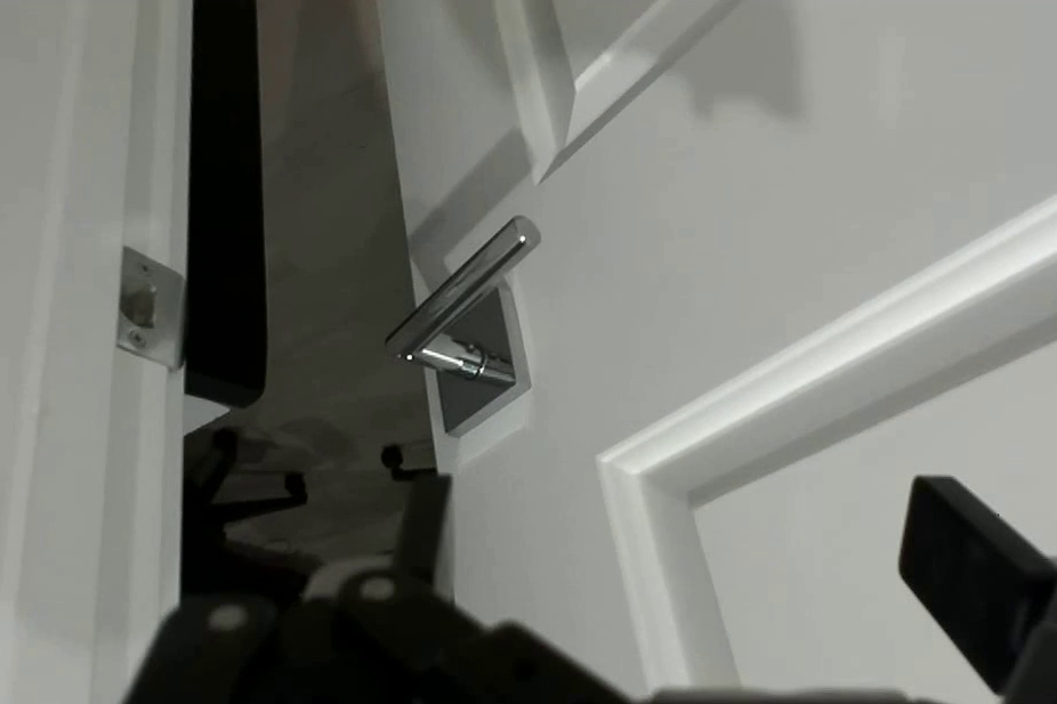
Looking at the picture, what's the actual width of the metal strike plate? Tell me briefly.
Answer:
About 32 millimeters, judging by the image.
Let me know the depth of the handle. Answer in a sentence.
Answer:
The camera is 430 millimeters from the handle.
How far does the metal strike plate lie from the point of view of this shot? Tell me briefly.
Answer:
Looks like 404 millimeters.
